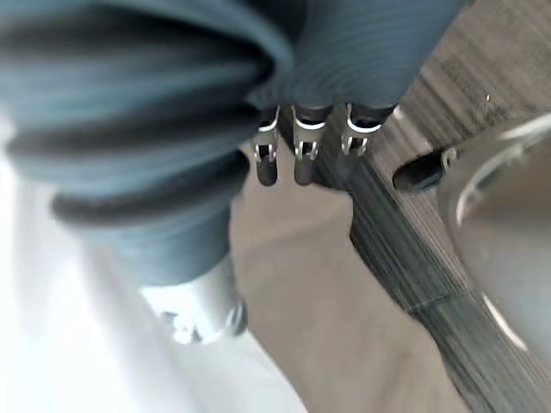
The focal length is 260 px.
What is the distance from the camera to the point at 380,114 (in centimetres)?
12.6

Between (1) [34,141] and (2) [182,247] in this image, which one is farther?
(2) [182,247]

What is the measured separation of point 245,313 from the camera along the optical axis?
126mm

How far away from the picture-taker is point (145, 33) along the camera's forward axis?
0.04 meters

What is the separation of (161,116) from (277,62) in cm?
3.0

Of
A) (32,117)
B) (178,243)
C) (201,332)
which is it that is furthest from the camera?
(201,332)

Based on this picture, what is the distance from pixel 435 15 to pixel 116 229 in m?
0.10

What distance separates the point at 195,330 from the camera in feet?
0.38

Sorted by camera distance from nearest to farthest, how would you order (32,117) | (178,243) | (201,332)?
(32,117) < (178,243) < (201,332)

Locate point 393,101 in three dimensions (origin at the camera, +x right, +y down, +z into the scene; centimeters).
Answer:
(5.0, -4.7, 10.5)

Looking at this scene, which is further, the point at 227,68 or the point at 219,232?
the point at 219,232

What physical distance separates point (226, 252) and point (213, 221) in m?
0.03

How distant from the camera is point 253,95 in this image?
70 millimetres

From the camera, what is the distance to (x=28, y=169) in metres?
0.06

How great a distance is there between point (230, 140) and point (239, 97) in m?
0.01

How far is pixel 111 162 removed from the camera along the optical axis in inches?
2.16

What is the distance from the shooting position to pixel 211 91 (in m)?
0.06

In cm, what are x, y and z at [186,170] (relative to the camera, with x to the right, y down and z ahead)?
(-2.0, -1.1, 6.4)

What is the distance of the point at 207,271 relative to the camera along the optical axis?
3.35 inches

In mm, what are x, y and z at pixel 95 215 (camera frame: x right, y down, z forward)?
(-43, 0, 65)

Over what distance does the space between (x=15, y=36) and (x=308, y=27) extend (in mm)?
58

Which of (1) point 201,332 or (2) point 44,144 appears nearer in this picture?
(2) point 44,144

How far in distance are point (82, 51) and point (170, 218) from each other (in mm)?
37
